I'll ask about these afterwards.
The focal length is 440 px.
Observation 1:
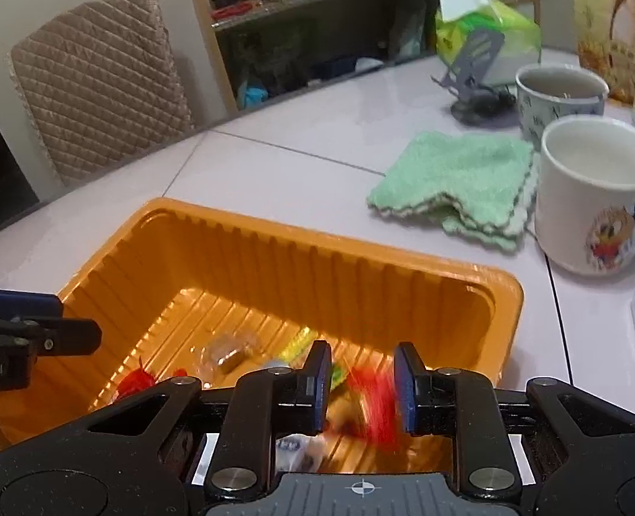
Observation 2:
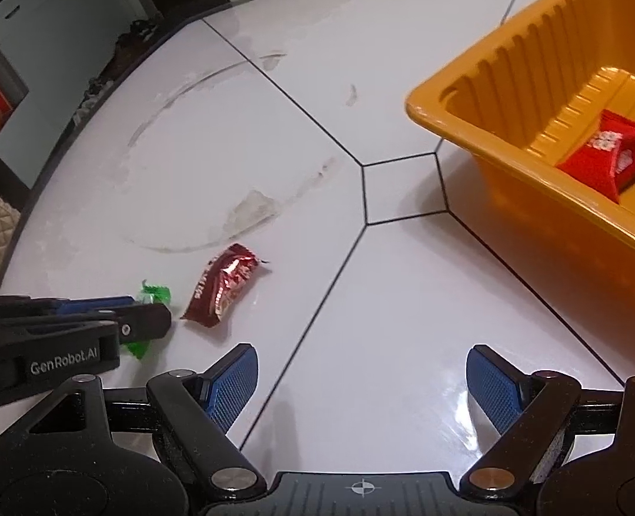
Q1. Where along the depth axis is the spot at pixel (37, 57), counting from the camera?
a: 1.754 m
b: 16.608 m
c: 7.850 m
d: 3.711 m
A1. a: 1.754 m

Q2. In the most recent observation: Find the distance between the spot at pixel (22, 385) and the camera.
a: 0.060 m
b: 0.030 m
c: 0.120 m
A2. c: 0.120 m

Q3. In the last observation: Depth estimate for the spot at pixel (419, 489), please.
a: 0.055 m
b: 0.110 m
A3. a: 0.055 m

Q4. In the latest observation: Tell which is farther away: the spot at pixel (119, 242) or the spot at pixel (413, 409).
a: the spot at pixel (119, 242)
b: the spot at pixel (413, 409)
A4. a: the spot at pixel (119, 242)

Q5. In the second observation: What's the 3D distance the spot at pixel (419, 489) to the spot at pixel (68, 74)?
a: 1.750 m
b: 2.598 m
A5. b: 2.598 m

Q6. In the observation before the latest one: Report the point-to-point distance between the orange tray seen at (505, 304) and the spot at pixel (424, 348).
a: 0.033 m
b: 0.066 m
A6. b: 0.066 m

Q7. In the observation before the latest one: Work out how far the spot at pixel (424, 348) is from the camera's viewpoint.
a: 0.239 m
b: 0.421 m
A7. a: 0.239 m

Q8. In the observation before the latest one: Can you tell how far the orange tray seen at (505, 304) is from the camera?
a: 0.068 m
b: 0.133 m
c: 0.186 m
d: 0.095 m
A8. c: 0.186 m

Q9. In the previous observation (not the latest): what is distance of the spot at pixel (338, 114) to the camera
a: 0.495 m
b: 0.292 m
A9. a: 0.495 m

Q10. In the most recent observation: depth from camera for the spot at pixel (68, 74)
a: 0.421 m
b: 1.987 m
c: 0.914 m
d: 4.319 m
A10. b: 1.987 m

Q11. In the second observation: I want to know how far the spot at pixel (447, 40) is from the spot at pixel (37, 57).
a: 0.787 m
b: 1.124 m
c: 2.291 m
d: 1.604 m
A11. c: 2.291 m

